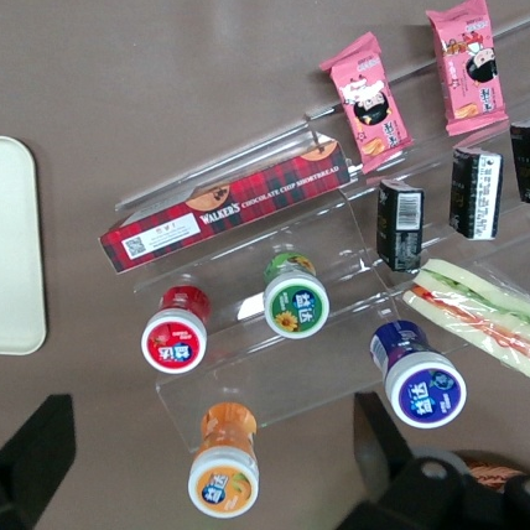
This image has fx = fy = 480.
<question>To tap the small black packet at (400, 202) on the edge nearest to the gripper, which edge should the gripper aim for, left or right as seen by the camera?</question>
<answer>Left</answer>
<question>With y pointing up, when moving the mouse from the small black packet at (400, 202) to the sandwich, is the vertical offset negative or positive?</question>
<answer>Negative</answer>
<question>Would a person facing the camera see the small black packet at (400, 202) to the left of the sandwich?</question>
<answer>No</answer>
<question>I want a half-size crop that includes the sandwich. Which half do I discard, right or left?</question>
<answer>Left</answer>
